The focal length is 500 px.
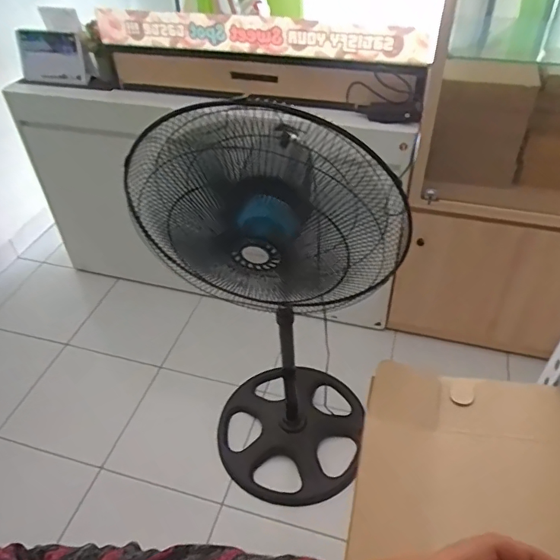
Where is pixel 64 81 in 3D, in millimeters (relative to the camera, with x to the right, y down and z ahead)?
(-785, -721, 1803)

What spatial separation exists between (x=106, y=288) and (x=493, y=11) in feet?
5.982

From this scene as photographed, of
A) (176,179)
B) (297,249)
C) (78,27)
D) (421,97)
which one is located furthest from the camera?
(78,27)

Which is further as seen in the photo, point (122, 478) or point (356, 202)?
point (122, 478)

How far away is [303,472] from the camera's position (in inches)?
60.49

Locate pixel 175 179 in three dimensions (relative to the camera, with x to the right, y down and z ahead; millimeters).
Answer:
(-181, -174, 857)

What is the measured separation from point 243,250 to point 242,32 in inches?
39.35

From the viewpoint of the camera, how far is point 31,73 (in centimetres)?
171.6

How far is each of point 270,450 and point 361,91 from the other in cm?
113.0

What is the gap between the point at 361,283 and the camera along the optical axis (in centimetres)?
97.2

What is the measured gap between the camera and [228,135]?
773 millimetres

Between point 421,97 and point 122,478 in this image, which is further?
point 122,478

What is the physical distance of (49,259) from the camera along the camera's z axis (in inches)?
91.98

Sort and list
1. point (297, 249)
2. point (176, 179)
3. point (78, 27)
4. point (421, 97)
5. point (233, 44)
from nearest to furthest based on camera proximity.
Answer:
point (176, 179) < point (297, 249) < point (421, 97) < point (233, 44) < point (78, 27)

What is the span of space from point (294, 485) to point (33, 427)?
96.0 cm

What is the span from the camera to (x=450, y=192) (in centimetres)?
143.7

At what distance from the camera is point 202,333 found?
76.97 inches

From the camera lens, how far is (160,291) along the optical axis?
2.139m

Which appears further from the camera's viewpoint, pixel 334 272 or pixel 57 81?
pixel 57 81

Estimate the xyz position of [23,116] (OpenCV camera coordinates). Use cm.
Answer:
(-89.9, -57.6, 174.0)

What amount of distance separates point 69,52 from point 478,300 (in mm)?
1584

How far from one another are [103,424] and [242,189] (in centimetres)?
129.8

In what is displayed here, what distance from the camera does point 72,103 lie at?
5.819 ft
